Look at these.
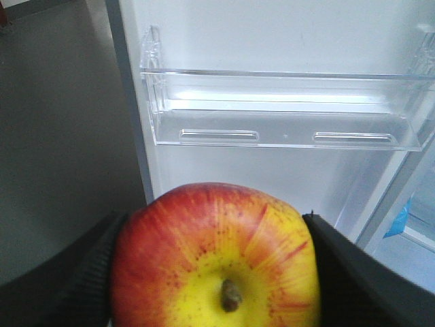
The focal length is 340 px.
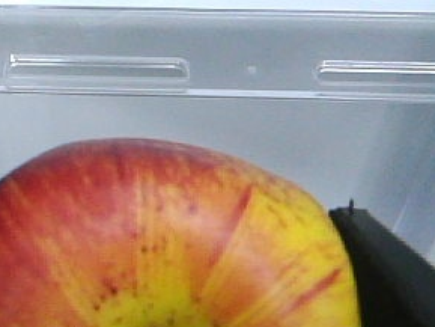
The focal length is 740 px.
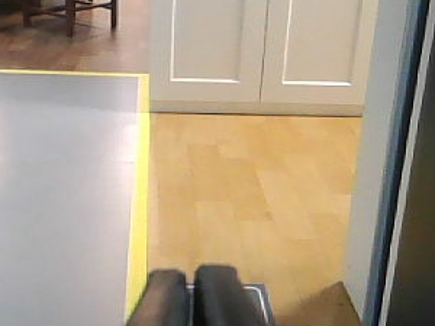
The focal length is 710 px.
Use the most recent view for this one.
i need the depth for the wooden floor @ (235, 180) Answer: I'd estimate 102.2in.
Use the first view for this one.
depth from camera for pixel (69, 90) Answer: 73.7in or so.
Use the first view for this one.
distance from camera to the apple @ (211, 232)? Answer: Looks like 3.6in.
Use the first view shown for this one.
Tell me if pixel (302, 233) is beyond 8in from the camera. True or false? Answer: false
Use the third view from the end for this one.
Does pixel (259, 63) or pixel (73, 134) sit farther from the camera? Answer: Pixel (73, 134) is the more distant one.
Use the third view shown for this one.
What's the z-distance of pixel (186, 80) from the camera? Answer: Around 127.4in.
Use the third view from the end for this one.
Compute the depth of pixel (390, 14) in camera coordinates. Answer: Roughly 13.1in from the viewpoint.
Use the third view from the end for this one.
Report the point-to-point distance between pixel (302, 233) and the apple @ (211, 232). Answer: I get 1.1in.
